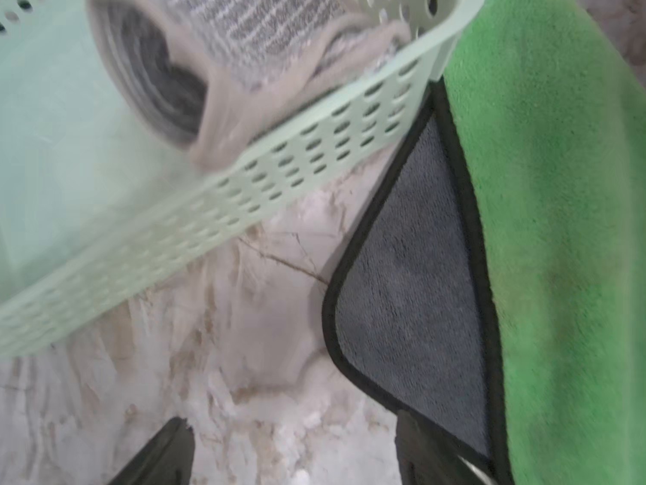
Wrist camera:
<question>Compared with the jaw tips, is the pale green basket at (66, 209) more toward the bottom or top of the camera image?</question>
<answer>top</answer>
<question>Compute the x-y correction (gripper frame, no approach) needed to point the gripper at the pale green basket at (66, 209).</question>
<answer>17.6 centimeters left, 2.3 centimeters up</answer>
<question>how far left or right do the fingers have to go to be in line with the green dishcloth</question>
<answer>14.9 centimeters right</answer>
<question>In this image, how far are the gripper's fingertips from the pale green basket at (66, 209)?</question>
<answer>23.5 centimeters</answer>
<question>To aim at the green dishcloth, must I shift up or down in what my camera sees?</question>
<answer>up</answer>
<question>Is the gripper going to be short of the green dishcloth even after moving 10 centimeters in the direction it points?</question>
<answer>no</answer>
